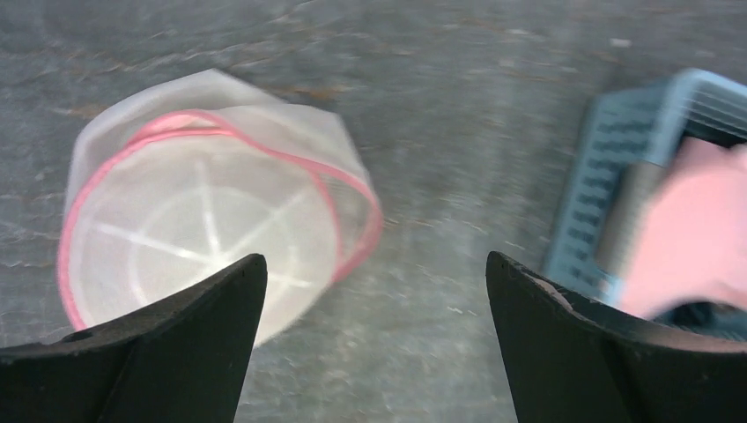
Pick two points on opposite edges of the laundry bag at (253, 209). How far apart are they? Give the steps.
Actual size ≈ 19.8 cm
Endpoints: (66, 193), (382, 220)
Size in pixels = √((382 - 66)² + (220 - 193)²) = 317 px
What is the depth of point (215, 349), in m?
0.102
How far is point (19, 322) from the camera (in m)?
0.244
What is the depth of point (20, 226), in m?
0.234
